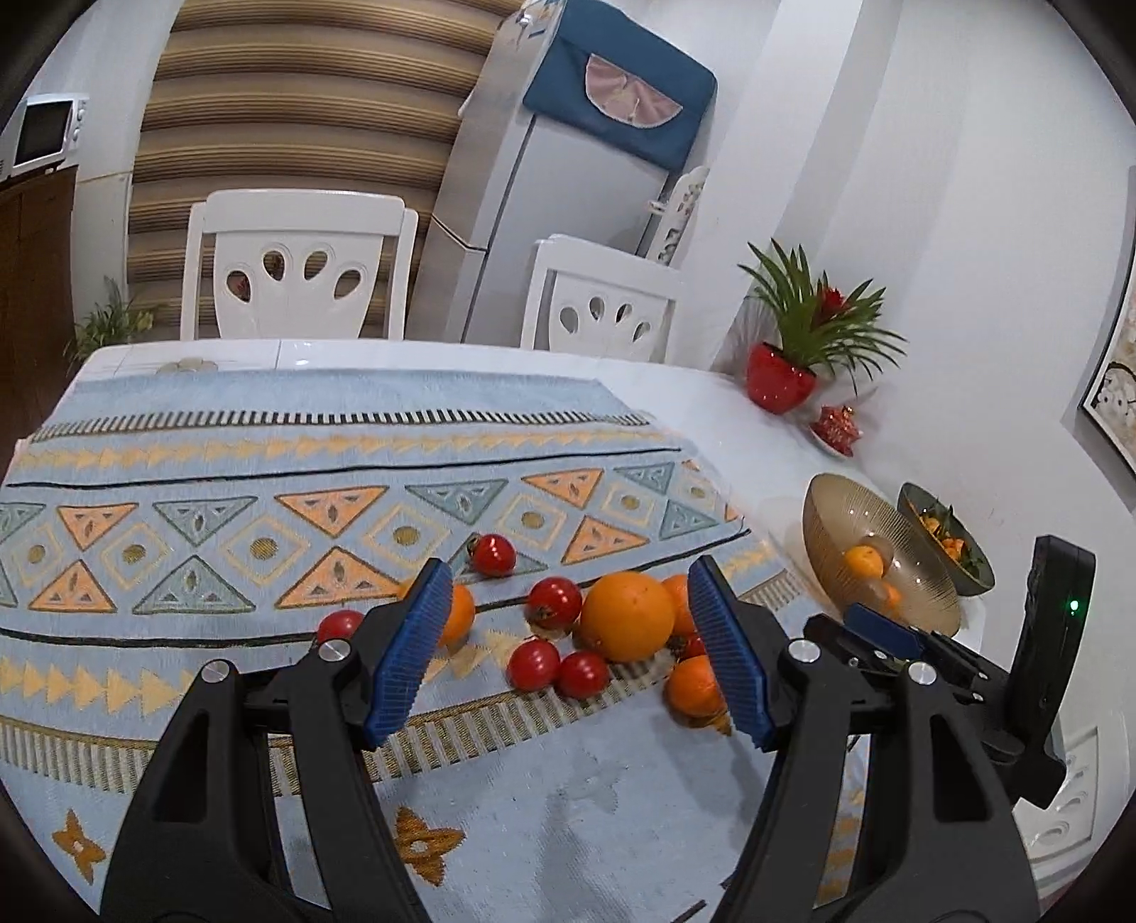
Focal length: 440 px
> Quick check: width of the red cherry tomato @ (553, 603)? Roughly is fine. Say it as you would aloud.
Three centimetres
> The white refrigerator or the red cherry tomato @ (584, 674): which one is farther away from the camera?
The white refrigerator
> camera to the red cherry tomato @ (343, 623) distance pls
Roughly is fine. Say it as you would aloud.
Nineteen centimetres
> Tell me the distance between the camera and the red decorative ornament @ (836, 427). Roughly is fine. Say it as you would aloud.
Seventy-five centimetres
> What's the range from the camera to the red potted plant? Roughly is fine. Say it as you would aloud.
Seventy-four centimetres
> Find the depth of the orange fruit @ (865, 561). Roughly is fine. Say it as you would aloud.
Forty-one centimetres
